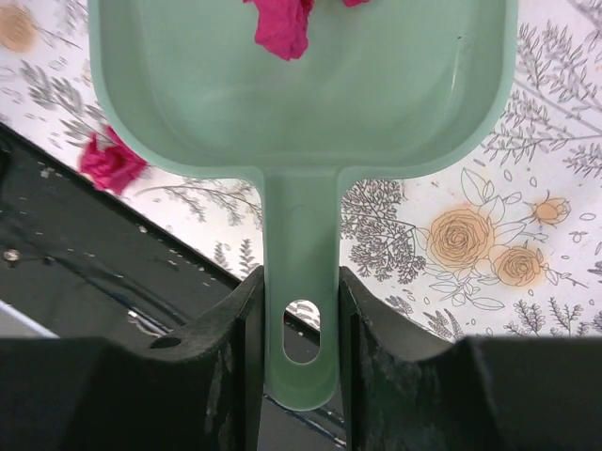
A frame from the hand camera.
At what distance from the camera does the spot at (324, 135) appear? (in m)
0.146 m
How far back from the lens is the spot at (311, 203)? (in m)
0.123 m
How much more distant than the spot at (494, 102) is the spot at (223, 129)? (in m)
0.028 m
Give me the range from the camera to the spot at (283, 33). (in m)
0.116 m
At what distance from the camera does the spot at (520, 26) appear? (in m)
0.200 m
